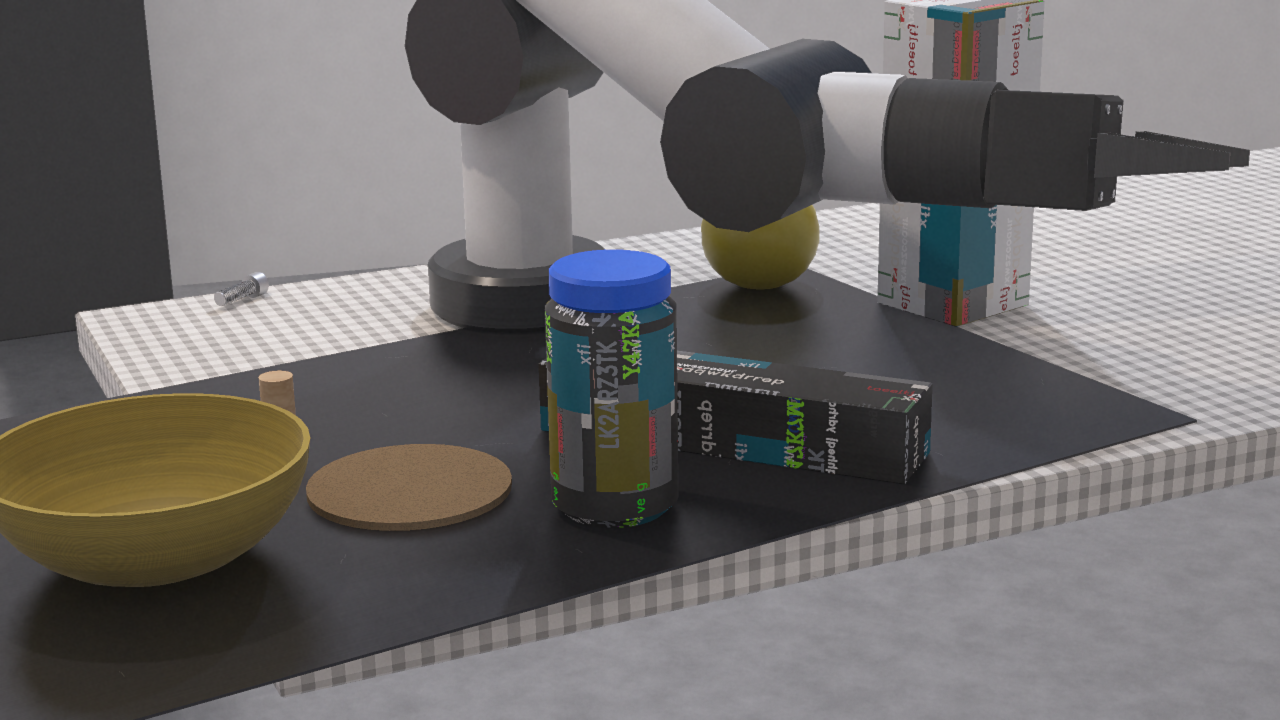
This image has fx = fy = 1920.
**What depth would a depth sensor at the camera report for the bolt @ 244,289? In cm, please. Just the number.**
125.4

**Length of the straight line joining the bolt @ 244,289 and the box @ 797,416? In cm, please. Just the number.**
45.3

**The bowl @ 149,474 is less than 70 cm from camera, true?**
no

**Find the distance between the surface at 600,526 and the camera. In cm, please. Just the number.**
90.4

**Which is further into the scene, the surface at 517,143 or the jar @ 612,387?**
surface at 517,143

